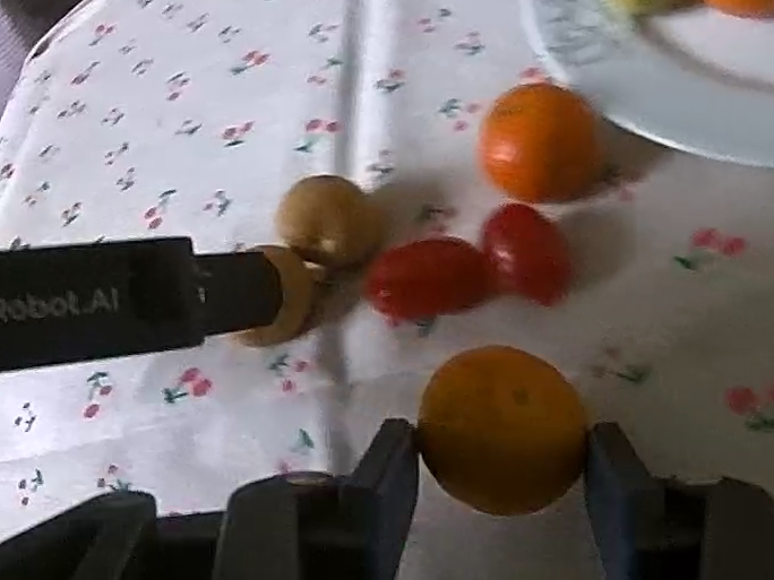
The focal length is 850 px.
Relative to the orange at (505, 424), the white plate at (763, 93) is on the right in the image.
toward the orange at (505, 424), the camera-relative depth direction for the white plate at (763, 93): closer
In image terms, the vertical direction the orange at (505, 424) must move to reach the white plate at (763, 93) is up.
